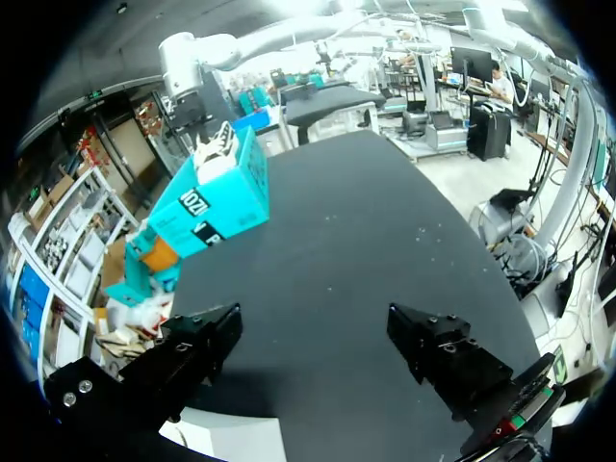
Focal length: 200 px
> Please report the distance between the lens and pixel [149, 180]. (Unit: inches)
The camera is 100.8 in from pixel [149, 180].
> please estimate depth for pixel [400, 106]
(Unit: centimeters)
Roughly 242.8 cm from the viewpoint.
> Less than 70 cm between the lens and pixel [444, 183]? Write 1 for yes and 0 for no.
0
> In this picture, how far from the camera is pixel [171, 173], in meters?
Its depth is about 2.982 m.
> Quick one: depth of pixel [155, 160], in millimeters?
2703 mm, roughly.
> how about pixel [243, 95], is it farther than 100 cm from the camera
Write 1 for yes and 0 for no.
1
